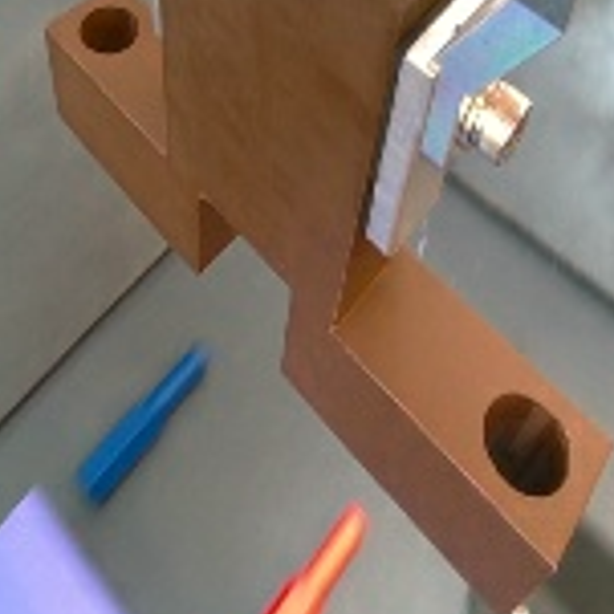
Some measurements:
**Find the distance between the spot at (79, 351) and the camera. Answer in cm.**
43.8 cm

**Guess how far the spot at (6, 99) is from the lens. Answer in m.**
0.392 m

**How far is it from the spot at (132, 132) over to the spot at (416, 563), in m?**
0.286 m

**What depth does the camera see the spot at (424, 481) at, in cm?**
16.2 cm

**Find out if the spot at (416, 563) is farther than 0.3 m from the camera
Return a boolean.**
true

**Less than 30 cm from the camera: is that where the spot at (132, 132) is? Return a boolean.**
true

